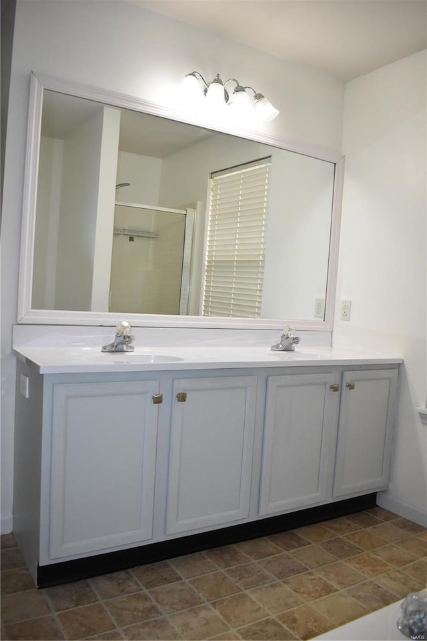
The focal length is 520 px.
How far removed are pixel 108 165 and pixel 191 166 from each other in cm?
42

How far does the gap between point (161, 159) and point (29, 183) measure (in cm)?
63

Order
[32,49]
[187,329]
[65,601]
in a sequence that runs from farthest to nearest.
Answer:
1. [187,329]
2. [32,49]
3. [65,601]

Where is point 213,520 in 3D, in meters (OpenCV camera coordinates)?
(0.00, 0.82, 2.14)

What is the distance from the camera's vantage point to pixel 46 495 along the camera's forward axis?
177 centimetres

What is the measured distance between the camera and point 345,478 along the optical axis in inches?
102

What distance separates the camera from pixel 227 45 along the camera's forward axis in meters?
2.58

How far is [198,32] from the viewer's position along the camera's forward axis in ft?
8.16

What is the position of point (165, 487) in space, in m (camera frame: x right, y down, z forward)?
(-0.18, 0.65, 2.02)

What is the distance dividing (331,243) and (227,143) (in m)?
0.85

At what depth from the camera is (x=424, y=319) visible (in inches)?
102

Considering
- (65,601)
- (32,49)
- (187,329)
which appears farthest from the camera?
(187,329)

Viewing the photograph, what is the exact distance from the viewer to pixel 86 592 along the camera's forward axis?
1.82 metres

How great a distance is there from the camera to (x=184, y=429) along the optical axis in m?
2.04

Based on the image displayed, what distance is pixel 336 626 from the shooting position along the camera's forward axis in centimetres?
172

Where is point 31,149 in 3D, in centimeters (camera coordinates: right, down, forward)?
(-73, -69, 211)

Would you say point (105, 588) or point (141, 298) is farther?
point (141, 298)

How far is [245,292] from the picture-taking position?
2756 mm

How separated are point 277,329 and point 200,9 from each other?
159 cm

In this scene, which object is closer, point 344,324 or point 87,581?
point 87,581

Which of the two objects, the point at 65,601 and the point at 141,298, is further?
the point at 141,298

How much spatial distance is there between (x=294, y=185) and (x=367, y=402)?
1.24m

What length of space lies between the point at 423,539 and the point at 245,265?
1569 mm
